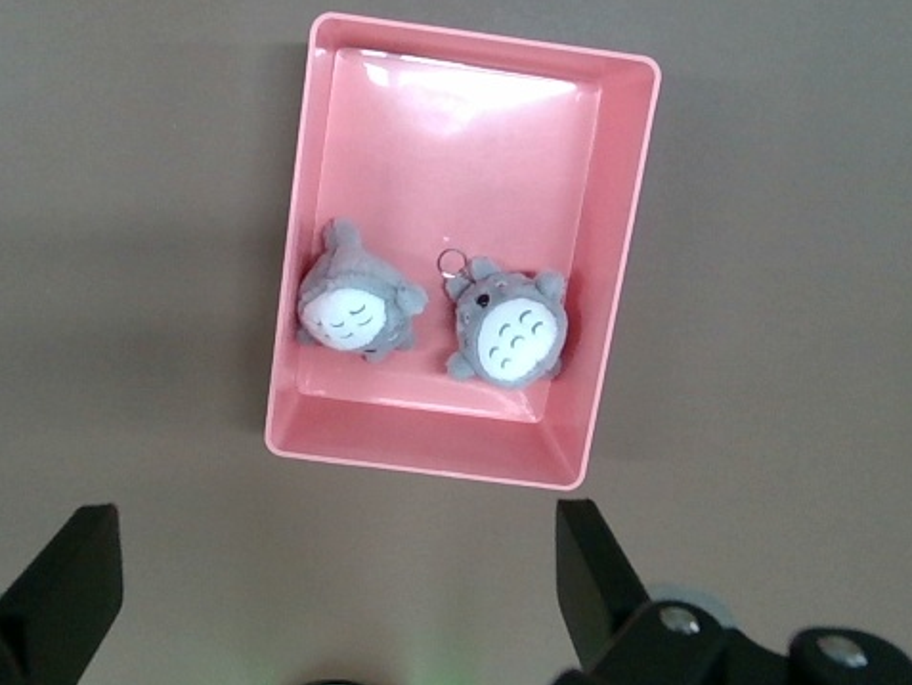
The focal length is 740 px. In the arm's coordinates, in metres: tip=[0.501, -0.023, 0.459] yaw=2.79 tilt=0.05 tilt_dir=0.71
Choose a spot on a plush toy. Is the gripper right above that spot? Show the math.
Plush toy: at (358, 307)
Going straight down, the gripper lands at: (380, 229)
Error right in the picture ≈ -0.016 m
Error up in the picture ≈ -0.047 m
Picture right, in the arm's axes = (cos(yaw), sin(yaw)) = (cos(2.79), sin(2.79)) = (-0.939, 0.344)
Picture up, in the arm's axes = (-sin(yaw), cos(yaw)) = (-0.344, -0.939)
Move = error right · picture right + error up · picture up = -0.016 · (-0.939, 0.344) + (-0.047) · (-0.344, -0.939) = (0.031, 0.039) m
Goal = tip + move = (0.501, -0.023) + (0.031, 0.039) = (0.532, 0.016) m
Distance to move = √(0.031² + 0.039²) = 0.050 m
Lined up (within 0.02 m)? 0.050 ≥ 0.02, so no
